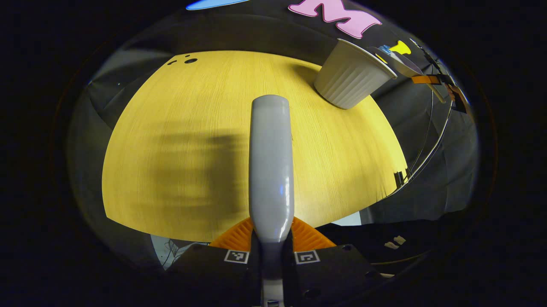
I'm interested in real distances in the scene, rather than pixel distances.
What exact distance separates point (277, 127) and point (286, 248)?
0.375 feet

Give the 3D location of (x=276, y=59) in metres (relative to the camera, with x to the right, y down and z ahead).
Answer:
(0.016, -0.499, 0.472)

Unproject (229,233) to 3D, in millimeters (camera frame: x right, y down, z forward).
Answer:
(-37, 76, 95)

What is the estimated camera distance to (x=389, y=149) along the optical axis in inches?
16.99

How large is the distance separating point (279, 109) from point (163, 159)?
242 mm

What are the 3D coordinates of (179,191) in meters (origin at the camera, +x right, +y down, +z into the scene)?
(-0.166, 0.072, 0.194)

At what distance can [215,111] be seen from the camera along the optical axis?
278mm

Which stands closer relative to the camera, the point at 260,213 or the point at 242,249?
the point at 242,249

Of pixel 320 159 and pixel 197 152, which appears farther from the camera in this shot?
pixel 320 159

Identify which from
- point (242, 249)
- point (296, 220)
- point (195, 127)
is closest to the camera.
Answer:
point (242, 249)

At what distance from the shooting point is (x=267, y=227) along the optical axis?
9.5 centimetres

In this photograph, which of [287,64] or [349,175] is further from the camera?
[287,64]

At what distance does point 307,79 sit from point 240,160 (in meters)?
0.441

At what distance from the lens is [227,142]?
0.256m

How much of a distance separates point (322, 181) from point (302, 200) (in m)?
0.069

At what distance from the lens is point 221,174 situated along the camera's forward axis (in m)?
0.229

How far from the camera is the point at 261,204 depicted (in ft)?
0.328

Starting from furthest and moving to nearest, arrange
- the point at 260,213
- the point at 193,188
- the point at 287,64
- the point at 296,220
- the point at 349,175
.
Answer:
the point at 287,64 → the point at 349,175 → the point at 193,188 → the point at 296,220 → the point at 260,213

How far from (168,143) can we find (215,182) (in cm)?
14.1

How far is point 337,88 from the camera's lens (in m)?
0.347

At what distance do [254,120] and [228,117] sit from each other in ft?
0.627

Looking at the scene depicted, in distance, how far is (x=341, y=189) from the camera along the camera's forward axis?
28.4 centimetres

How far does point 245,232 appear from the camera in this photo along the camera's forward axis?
0.326 feet
